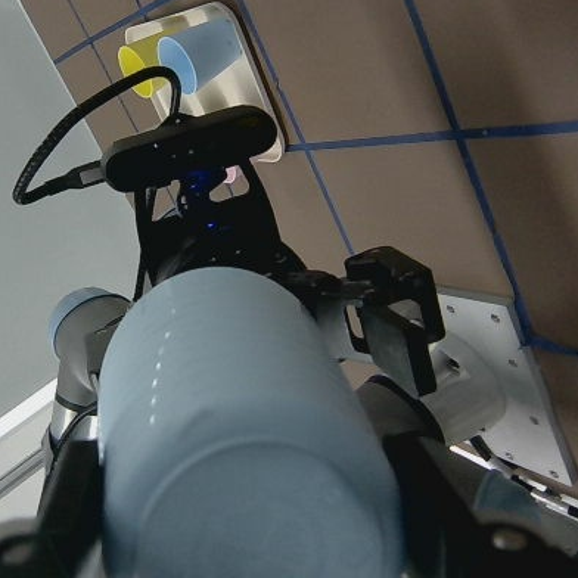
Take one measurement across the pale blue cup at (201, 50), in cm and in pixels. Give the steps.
Real size ≈ 6.7 cm
Opposite edges: (185, 29), (219, 74)
Apparent size = √((219 − 185)² + (74 − 29)²) = 56 px
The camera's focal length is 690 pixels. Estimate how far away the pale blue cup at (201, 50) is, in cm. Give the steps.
Distance = focal length × real size / apparent size = 690 × 6.7 / 56 = 82.6 cm
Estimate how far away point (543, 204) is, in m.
0.618
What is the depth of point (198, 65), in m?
0.813
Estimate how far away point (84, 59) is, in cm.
129.1
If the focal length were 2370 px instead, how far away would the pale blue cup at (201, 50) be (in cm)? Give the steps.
Distance = focal length × real size / apparent size = 2370 × 6.7 / 56 = 283.6 cm
